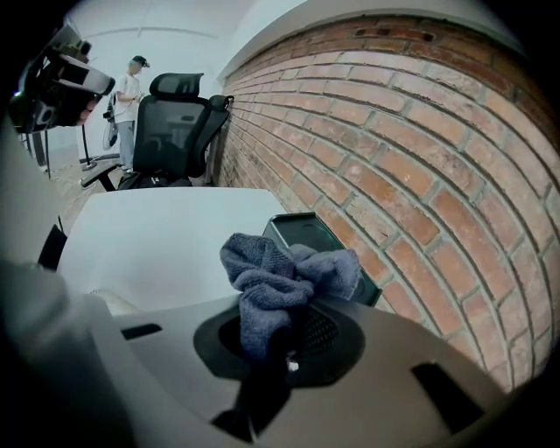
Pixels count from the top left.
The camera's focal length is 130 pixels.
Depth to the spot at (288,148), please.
I'd say 414mm.

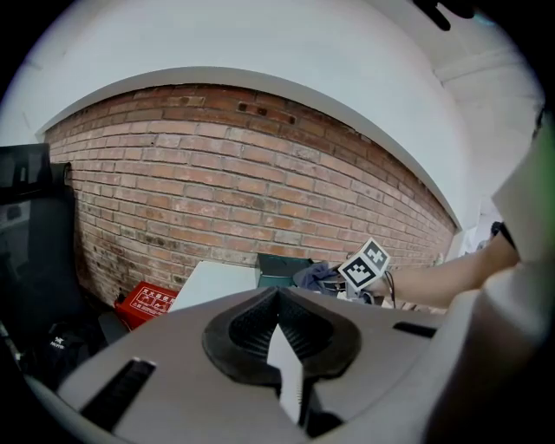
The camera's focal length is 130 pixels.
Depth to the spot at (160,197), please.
I'd say 415mm.

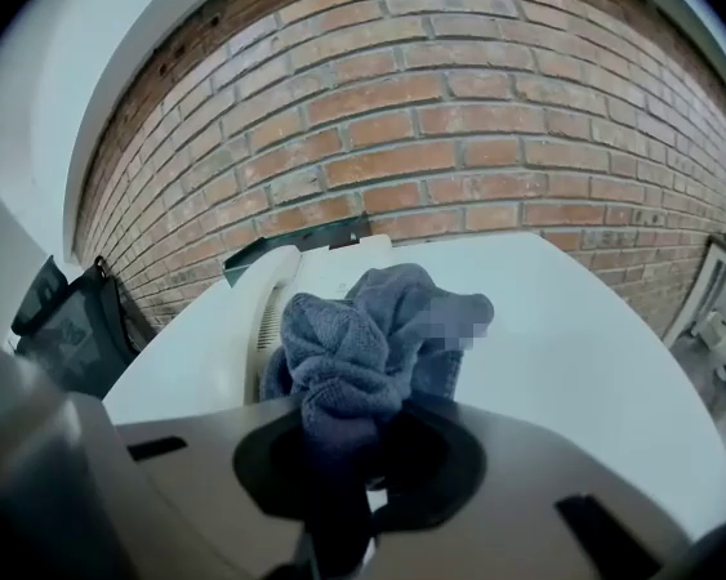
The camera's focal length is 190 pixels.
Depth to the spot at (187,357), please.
I'd say 233mm.

